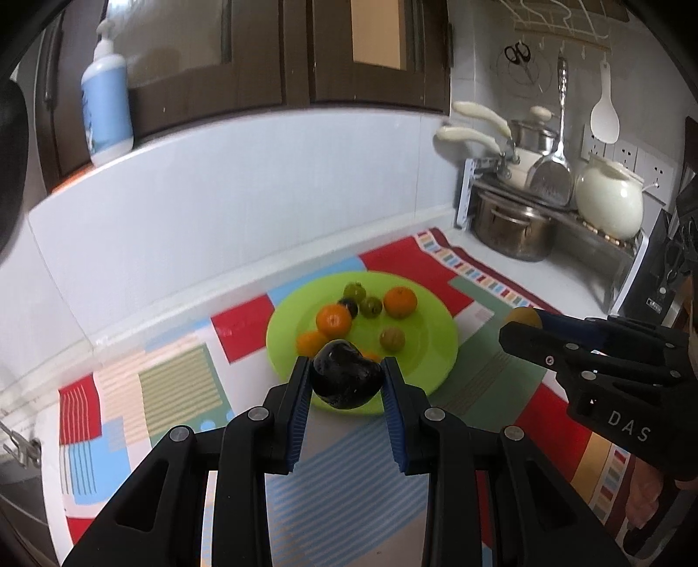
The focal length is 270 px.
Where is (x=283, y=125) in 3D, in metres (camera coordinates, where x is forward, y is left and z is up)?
(0.268, 0.075, 0.204)

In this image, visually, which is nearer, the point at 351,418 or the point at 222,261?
the point at 351,418

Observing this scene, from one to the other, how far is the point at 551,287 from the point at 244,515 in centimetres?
53.1

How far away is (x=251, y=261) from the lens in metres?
0.343

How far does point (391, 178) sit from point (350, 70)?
204 mm

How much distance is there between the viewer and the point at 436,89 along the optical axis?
42.6cm

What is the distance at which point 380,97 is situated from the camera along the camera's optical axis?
1.240ft

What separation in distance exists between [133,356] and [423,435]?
35.9cm

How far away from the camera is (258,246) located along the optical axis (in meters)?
0.338

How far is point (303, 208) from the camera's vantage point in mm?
348

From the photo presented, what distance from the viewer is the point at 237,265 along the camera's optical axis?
1.096ft

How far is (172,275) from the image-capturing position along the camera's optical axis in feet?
0.923

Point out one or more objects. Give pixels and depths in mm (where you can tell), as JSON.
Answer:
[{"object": "green plate", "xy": [430, 349], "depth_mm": 283}, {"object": "dark purple fruit", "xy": [346, 380], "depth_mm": 99}, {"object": "white kettle", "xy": [608, 202]}]

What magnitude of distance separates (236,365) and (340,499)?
0.185 meters

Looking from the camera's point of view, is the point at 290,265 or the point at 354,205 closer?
the point at 290,265

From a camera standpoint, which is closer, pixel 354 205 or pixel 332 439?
pixel 332 439

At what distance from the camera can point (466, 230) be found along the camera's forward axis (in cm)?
55.5

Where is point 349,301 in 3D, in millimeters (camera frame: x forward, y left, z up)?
(326, -4, -6)
